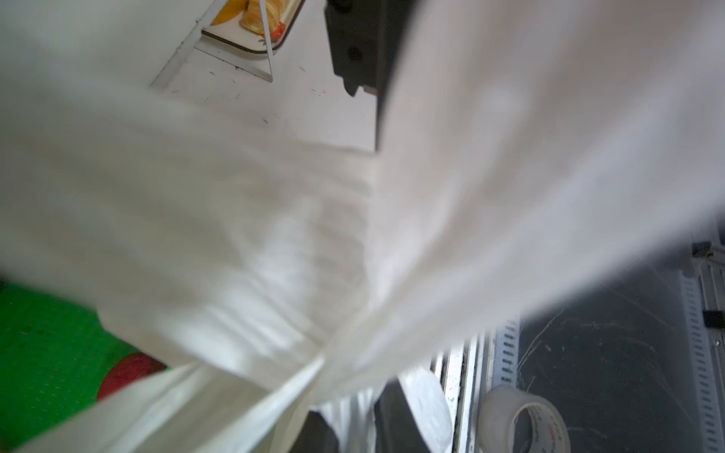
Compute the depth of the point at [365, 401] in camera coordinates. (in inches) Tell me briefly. From where the picture was taken, the point at [365, 401] is about 2.8 in away.
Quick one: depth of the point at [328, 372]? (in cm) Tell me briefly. The camera sees the point at [328, 372] at a depth of 8.5 cm.
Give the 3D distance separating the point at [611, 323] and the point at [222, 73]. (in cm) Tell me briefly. From the point at [611, 323] to the point at [222, 73] it is 75.0 cm.
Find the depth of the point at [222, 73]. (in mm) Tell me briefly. Looking through the camera, the point at [222, 73] is about 407 mm away.
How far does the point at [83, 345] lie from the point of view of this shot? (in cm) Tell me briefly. In this image, the depth of the point at [83, 345] is roughly 27.8 cm.
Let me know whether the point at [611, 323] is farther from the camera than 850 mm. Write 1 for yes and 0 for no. 0
